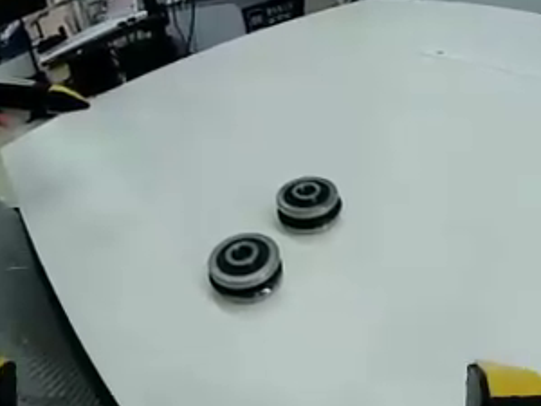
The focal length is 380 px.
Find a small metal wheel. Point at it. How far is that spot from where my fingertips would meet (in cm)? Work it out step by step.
Where the fingertips would meet: pixel (244, 362), depth ~ 12.5 cm
Small metal wheel: pixel (246, 260), depth ~ 21.1 cm
Forward = object depth - fingertip depth = 21.1 - 12.5 = 8.6 cm
Right of the fingertips ~ 0.3 cm
Down from the fingertips ~ -2.1 cm
Total distance = sqrt(forward**2 + right**2 + down**2) = sqrt(8.6**2 + 0.3**2 + (-2.1)**2) = 8.9 cm
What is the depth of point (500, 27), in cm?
59.6
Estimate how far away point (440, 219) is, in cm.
22.4
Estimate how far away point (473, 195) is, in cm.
23.3
